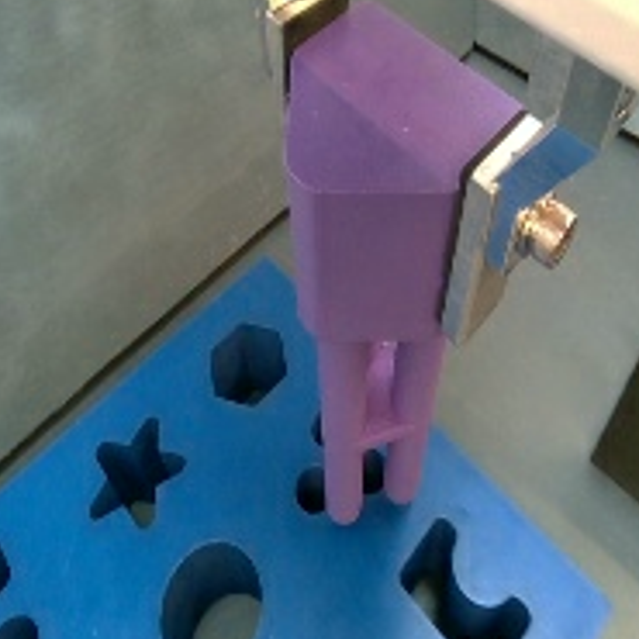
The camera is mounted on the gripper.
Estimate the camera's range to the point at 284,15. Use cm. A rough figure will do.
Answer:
13 cm
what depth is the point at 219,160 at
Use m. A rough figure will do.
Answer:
0.41 m
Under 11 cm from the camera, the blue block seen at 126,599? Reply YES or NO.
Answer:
NO
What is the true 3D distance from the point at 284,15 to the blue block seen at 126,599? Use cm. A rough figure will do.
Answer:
20 cm
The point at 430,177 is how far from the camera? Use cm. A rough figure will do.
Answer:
11 cm
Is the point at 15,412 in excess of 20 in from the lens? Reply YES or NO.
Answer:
NO
